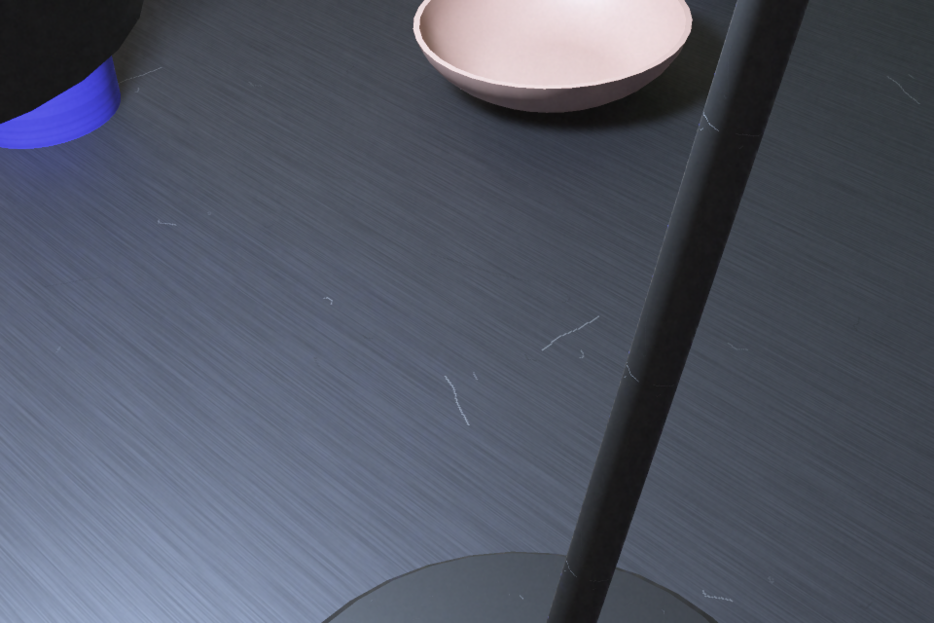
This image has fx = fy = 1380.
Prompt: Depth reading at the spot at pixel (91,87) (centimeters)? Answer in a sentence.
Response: It's roughly 66.7 cm from the lens.

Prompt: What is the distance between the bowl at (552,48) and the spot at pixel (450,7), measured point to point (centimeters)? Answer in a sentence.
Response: I'd say 5.6 cm.

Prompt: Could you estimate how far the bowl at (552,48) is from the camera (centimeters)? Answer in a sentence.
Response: The bowl at (552,48) sits about 71.5 cm away.

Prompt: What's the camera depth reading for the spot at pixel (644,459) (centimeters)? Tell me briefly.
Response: Looks like 30.3 cm.

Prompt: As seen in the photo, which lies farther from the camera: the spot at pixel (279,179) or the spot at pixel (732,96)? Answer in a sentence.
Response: I'd go with the spot at pixel (279,179).

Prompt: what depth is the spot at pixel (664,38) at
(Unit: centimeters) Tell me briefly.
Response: Around 69.1 cm.

